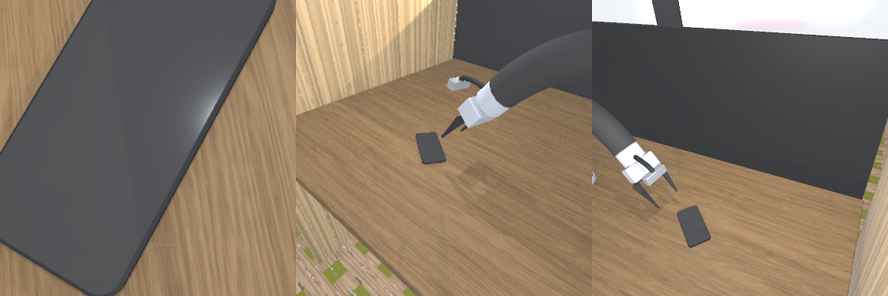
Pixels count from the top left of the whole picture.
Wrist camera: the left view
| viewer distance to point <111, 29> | 8.8 inches. |
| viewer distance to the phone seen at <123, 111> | 8.5 inches. |
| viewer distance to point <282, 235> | 8.1 inches. |
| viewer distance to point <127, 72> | 8.6 inches. |
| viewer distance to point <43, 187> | 8.5 inches. |
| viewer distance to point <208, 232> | 8.3 inches. |
